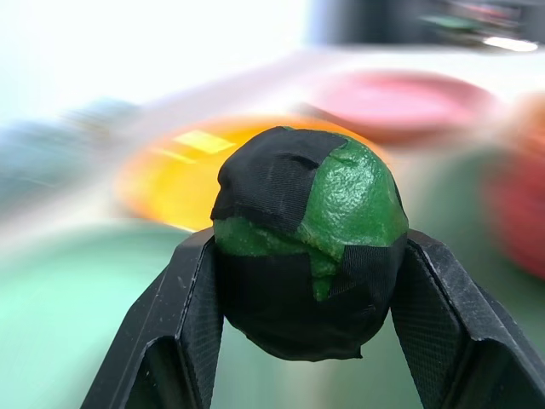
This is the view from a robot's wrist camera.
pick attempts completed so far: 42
**Depth estimate for the spot located at (308,239), please. Measure in cm. Roughly is fine. Spell it out.**
Seven centimetres.

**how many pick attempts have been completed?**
42 pick attempts have been completed so far.

**What's the depth of pixel (350,176) in this frame in cm? Roughly is fine. Spell it out.**
Seven centimetres.

**If I'm looking through this camera, how far away is pixel (281,307) in cm? Roughly is fine. Spell it out.**
Seven centimetres.

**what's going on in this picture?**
a round green object with black tape on it sits between two black gripper fingers, with blurry colorful shapes in the background.

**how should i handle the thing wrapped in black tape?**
gently, with a light steady grip

**how far pixel (208,294) from pixel (350,176)
Measure in cm. Roughly is fine. Spell it out.**
Four centimetres.

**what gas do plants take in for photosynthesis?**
carbon dioxide

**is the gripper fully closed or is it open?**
it's partly open, with its fingers on either side of an object.

